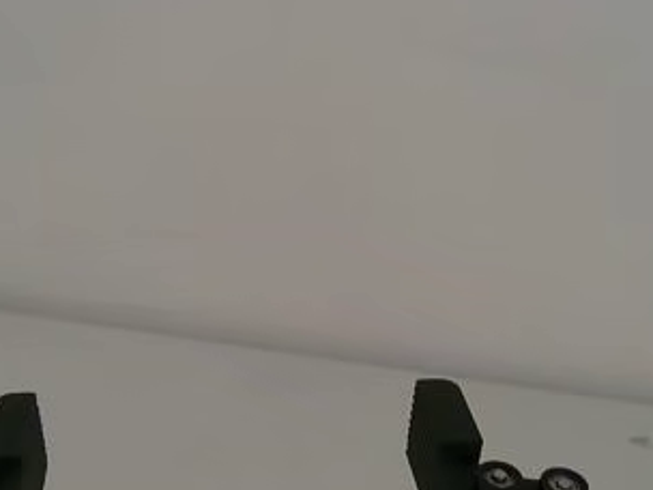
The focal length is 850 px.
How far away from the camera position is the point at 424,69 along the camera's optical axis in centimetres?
38.4

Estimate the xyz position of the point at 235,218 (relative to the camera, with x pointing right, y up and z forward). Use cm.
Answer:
(-4.6, 1.3, 42.1)

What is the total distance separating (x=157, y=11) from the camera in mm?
378

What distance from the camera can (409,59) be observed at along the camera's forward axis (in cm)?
38.2

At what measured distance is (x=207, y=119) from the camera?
39.9 centimetres

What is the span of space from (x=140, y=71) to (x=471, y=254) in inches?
7.04

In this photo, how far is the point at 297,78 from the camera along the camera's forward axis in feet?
1.275

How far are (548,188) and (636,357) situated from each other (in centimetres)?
10.2

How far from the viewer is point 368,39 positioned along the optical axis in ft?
1.244

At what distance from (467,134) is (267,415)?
0.154 m

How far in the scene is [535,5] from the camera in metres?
0.370

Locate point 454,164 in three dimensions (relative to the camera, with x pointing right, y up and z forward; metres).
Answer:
(0.057, 0.036, 0.402)

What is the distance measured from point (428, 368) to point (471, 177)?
10.4 centimetres

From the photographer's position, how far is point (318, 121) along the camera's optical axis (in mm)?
397

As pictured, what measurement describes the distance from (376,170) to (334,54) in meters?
0.058

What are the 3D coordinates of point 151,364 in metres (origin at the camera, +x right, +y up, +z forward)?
(-0.084, -0.057, 0.395)

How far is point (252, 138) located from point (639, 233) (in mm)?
182

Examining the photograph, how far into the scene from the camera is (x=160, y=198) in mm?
419
